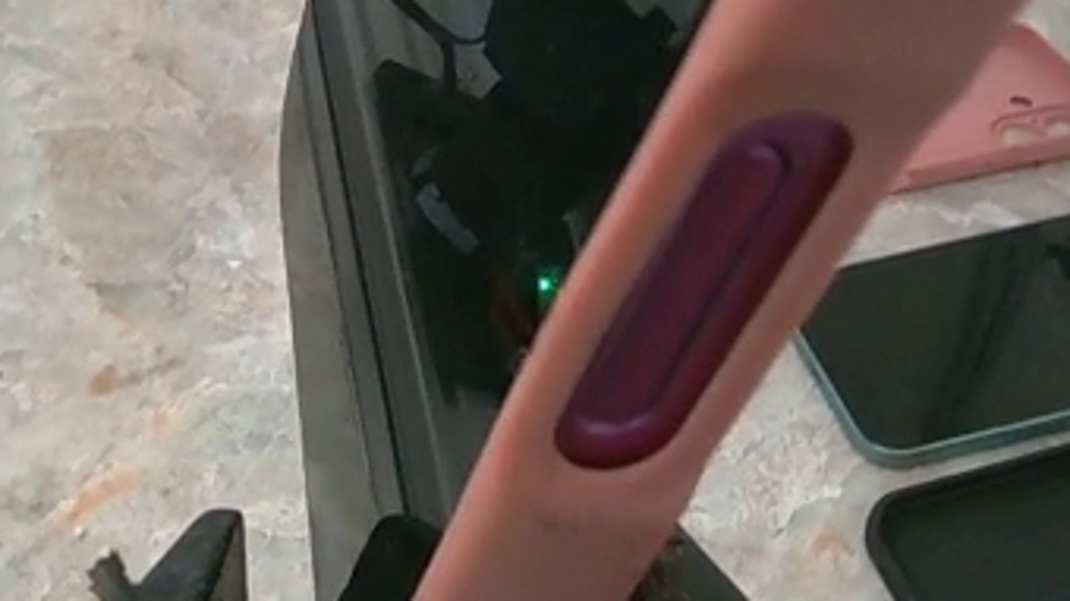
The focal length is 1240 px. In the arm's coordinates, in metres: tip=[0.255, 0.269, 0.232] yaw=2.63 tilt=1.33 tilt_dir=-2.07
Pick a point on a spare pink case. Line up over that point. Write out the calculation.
Spare pink case: pixel (1027, 111)
Spot straight below the gripper: below the image
Gap right in the image ≈ 0.211 m
Gap up in the image ≈ 0.298 m
Image right, in the arm's axes = (cos(yaw), sin(yaw)) = (cos(2.63), sin(2.63)) = (-0.872, 0.490)
Image up, in the arm's axes = (-sin(yaw), cos(yaw)) = (-0.490, -0.872)
Move = gap right × image right + gap up × image up = 0.211 × (-0.872, 0.490) + 0.298 × (-0.490, -0.872) = (-0.330, -0.156) m
New position = tip + move = (0.255, 0.269) + (-0.330, -0.156) = (-0.075, 0.113) m
Distance to move = √((-0.330)² + (-0.156)²) = 0.365 m
Already lined up (within 0.02 m)? 0.365 ≥ 0.02, so no
